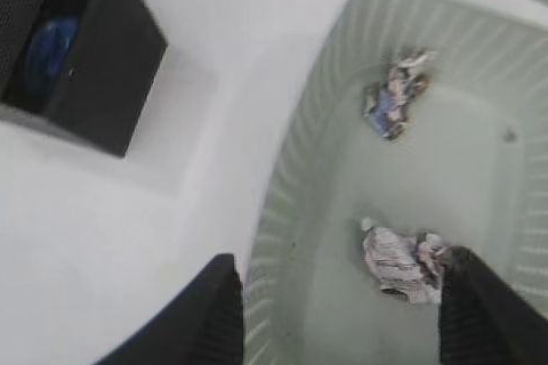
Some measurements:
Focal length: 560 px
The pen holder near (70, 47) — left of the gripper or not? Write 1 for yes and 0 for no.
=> 1
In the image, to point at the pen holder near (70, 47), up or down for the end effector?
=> Up from the camera's view.
